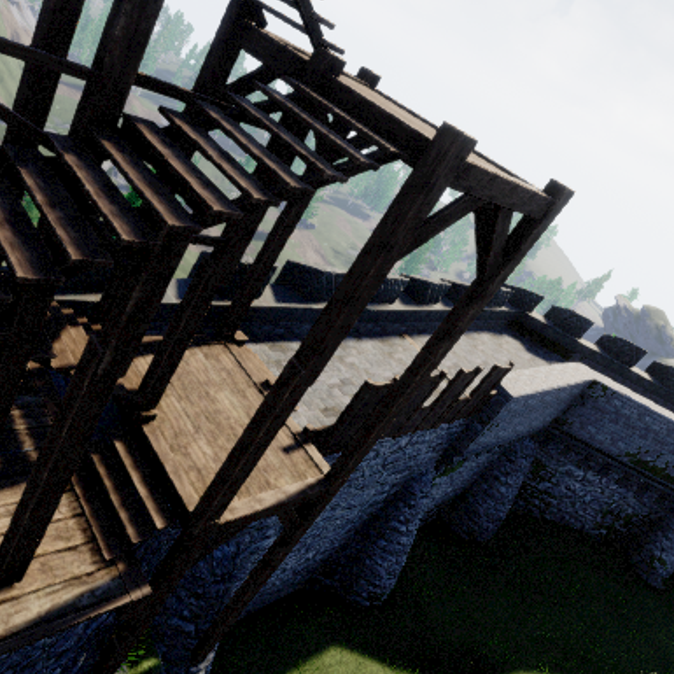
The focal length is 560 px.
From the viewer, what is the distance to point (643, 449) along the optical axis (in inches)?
1002

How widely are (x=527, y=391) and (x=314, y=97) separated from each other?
14.6 metres

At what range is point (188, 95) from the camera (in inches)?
216

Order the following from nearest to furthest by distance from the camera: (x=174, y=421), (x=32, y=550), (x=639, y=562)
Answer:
(x=32, y=550), (x=174, y=421), (x=639, y=562)

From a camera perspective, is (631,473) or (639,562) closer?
(631,473)

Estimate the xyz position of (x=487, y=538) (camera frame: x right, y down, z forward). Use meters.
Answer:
(6.26, 8.55, 25.99)

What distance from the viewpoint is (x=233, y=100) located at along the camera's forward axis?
5.62 meters

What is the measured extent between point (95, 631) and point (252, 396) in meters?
4.63

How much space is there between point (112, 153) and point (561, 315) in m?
25.9

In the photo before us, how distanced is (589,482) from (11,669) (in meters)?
25.0

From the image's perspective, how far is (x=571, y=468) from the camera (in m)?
26.6

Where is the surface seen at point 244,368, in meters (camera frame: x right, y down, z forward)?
(-1.96, 0.61, 11.42)

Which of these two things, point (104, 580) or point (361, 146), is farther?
point (361, 146)

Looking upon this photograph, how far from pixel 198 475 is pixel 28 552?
9.03 ft

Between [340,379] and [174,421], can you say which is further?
[340,379]

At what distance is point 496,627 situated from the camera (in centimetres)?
2177

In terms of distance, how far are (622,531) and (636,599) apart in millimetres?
3060

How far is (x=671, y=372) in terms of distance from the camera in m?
28.9

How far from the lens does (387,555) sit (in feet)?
62.8

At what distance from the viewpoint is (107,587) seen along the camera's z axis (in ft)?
23.3

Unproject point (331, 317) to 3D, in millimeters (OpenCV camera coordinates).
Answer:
(-91, -232, 6181)

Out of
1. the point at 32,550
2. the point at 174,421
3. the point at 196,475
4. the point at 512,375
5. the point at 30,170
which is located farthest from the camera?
the point at 512,375

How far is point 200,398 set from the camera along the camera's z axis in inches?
393
